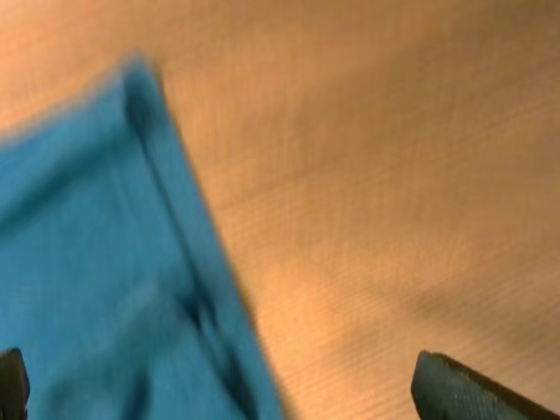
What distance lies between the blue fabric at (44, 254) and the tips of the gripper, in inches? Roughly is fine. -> 7
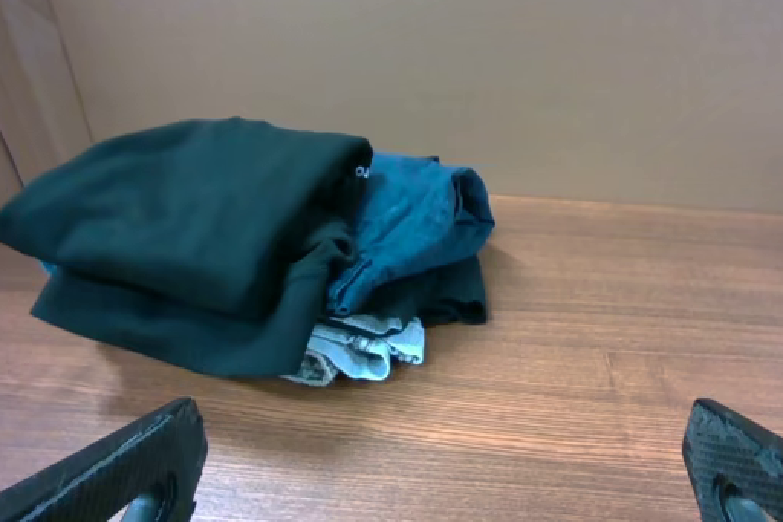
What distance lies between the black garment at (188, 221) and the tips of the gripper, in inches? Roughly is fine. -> 11
